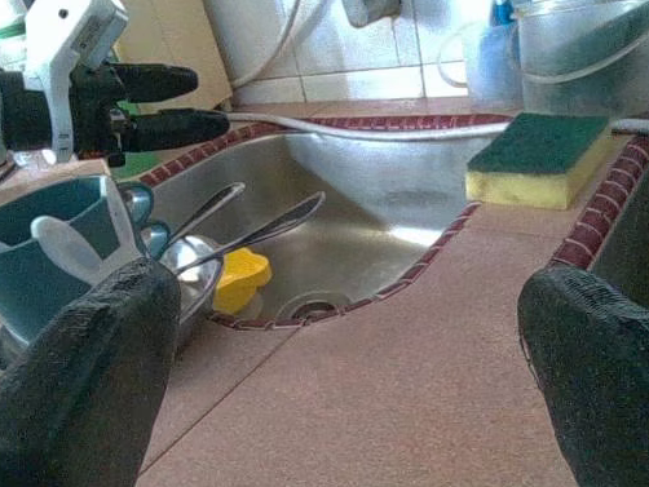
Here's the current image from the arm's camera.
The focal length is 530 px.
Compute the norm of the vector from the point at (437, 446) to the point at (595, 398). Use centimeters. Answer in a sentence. The Euclidean distance from the point at (437, 446) to the point at (595, 398) measures 13.1 cm.
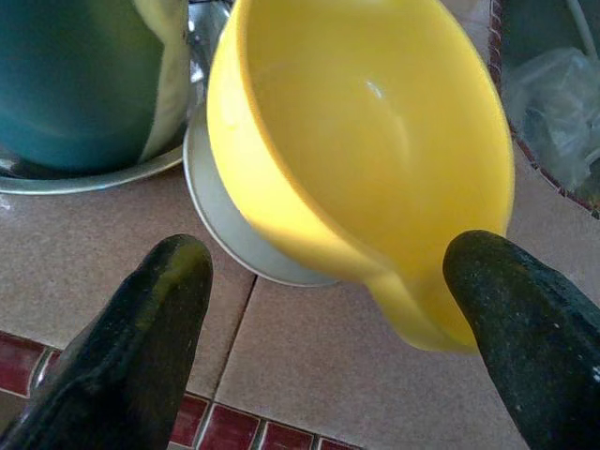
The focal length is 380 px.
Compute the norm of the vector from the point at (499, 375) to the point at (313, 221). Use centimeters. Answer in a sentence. The Euclidean distance from the point at (499, 375) to the point at (313, 221) measures 5.0 cm.
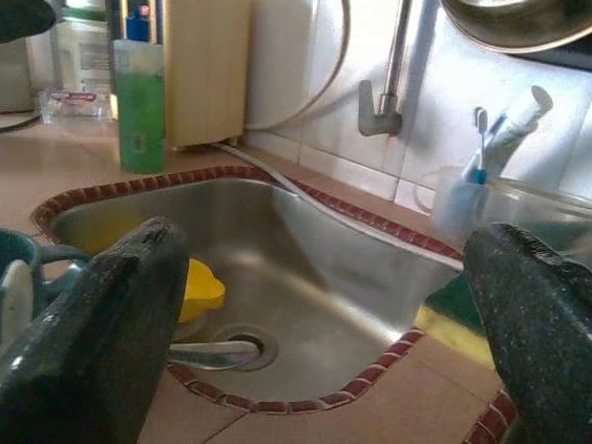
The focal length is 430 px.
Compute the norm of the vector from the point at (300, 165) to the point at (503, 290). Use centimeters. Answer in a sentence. The Euclidean distance from the point at (300, 165) to the point at (503, 290) measures 63.4 cm.
